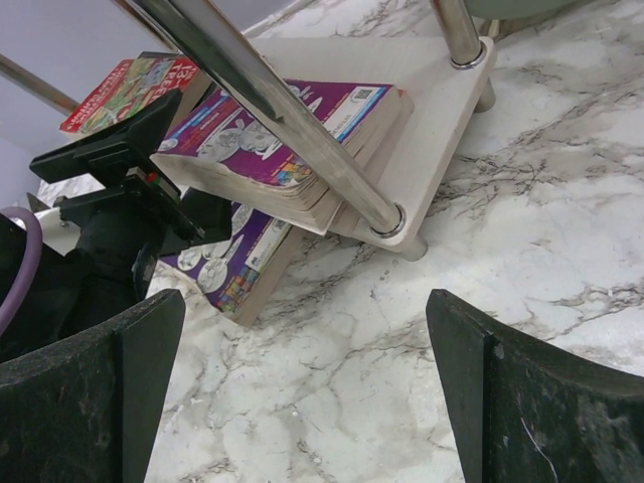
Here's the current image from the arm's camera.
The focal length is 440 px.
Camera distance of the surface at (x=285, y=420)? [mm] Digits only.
404
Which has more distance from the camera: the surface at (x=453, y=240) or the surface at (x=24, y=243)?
surface at (x=453, y=240)
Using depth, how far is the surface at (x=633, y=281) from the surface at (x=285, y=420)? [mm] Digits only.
306
